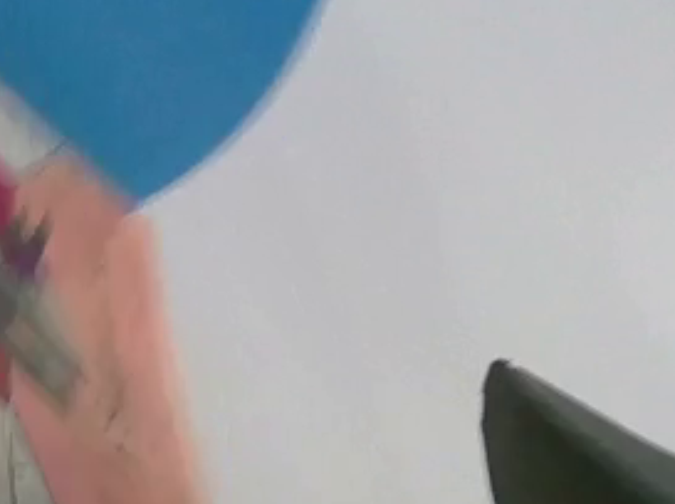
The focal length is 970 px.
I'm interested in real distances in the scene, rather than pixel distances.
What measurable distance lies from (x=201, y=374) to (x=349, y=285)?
0.176m

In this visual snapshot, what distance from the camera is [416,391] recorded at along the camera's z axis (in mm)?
970

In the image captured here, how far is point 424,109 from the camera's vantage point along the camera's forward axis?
0.918 m

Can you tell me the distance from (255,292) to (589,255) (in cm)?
31.8

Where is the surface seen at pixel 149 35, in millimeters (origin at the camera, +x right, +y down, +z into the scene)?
(-45, -52, 230)

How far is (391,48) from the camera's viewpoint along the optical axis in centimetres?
90.7

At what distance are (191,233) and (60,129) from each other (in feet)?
2.342

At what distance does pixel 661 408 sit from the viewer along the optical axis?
96.9 cm

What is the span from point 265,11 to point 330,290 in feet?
2.397

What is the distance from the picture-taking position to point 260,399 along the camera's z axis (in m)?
0.976

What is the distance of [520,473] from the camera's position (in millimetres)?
130

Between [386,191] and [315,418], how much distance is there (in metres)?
0.240

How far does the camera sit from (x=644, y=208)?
0.932m

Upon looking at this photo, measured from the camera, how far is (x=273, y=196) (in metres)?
0.937

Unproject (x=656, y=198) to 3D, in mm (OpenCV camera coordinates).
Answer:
(290, -49, 930)

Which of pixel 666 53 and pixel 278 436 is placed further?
pixel 278 436

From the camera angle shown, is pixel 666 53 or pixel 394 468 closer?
pixel 666 53

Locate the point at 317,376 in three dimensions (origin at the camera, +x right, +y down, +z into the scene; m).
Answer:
(-0.022, 0.124, 0.970)

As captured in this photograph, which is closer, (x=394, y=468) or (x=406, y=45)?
(x=406, y=45)

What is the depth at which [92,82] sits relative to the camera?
9.19 inches

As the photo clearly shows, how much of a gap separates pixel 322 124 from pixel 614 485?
836 millimetres
